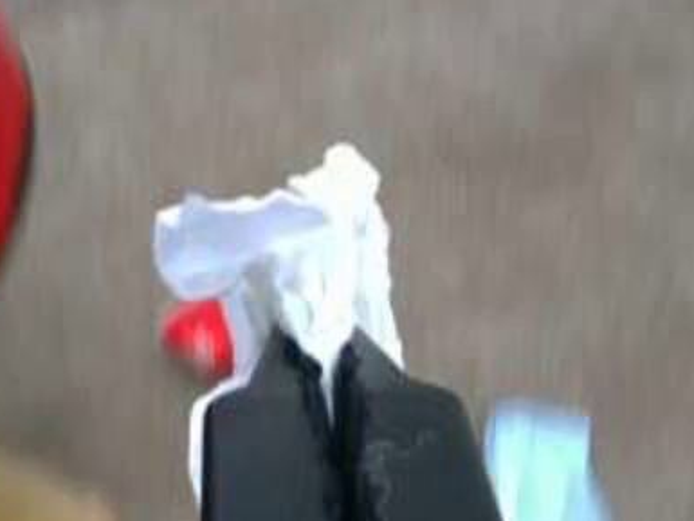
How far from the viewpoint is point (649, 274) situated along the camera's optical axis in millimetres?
904

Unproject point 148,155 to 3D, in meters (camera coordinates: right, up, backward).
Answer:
(-0.193, 0.075, -0.844)

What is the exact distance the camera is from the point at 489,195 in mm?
918

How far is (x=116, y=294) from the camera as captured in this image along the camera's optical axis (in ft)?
2.46

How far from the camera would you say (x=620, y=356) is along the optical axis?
84.2 centimetres

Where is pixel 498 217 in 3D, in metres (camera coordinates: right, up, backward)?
(0.146, 0.030, -0.902)

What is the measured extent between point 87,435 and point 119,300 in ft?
0.35

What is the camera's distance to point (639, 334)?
0.86m

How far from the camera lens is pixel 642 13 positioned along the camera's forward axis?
1.14 m

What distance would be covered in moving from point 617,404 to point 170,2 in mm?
557

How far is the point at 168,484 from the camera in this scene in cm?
66.2

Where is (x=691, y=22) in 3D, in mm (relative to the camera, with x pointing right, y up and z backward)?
(411, 212, -1150)

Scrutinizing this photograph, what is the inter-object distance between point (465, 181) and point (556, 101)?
16.1 cm

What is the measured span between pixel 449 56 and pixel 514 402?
14.08 inches

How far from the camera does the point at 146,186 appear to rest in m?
0.82

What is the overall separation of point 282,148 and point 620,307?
1.131 feet

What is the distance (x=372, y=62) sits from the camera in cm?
99.0
